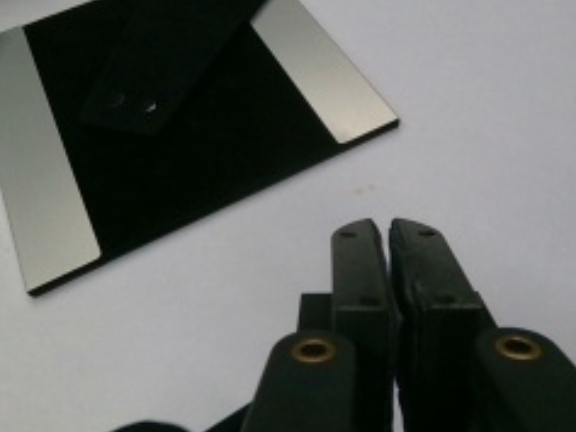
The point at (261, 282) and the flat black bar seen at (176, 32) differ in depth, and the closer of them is the point at (261, 282).
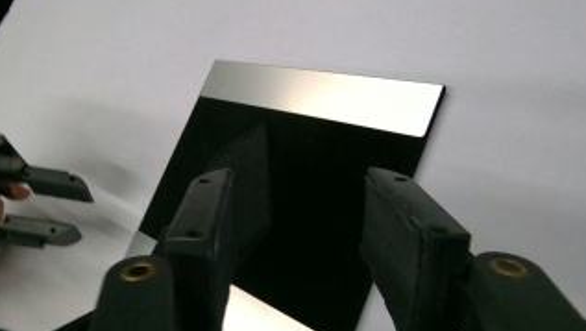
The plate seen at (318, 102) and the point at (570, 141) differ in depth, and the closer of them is the point at (570, 141).
